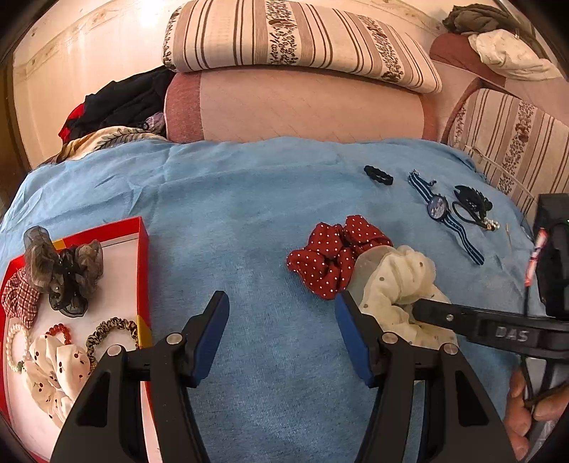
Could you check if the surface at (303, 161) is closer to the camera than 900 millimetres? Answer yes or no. yes
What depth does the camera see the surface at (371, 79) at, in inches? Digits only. 16.6
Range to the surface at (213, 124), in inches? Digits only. 16.9
